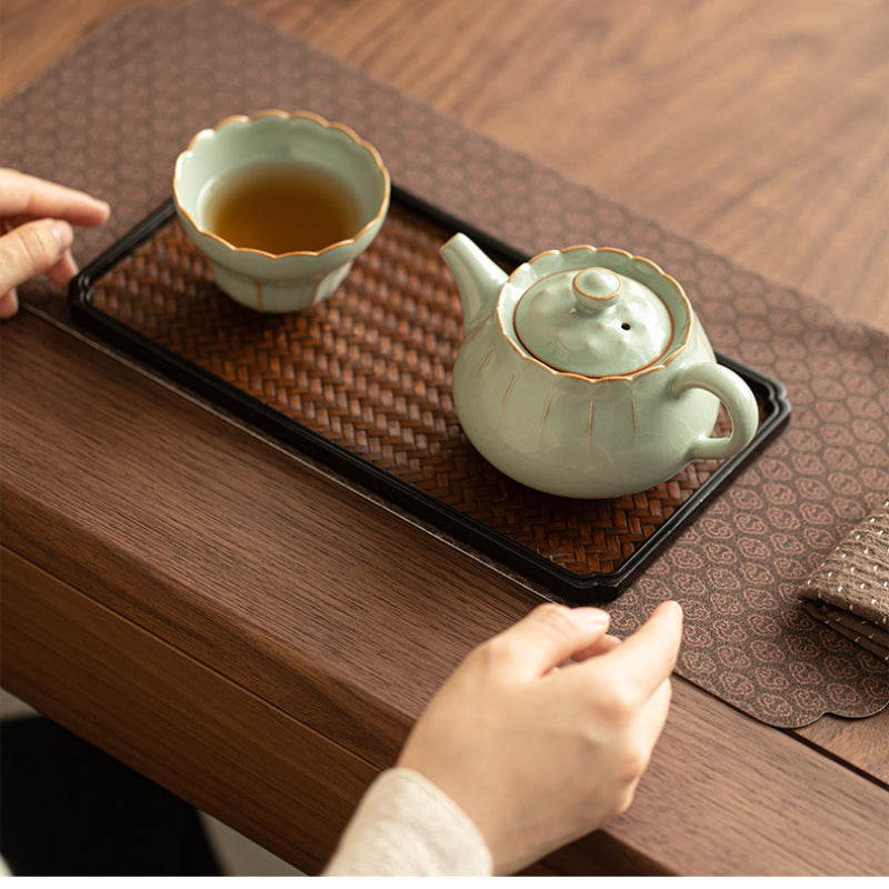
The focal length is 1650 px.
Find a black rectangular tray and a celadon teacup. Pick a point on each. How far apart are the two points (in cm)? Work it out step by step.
Black rectangular tray: at (386, 477), depth ≈ 65.7 cm
Celadon teacup: at (280, 148), depth ≈ 71.7 cm
Difference across the image ≈ 15.0 cm
Depth difference = 71.7 − 65.7 = 6.0 cm
Straight-line distance = √(difference across the image² + depth difference²) = √(15.0² + 6.0²) = 16.2 cm
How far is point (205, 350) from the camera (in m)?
0.699
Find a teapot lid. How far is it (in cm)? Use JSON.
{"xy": [593, 322], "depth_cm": 60.8}
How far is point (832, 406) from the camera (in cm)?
70.9
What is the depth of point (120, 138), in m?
0.791
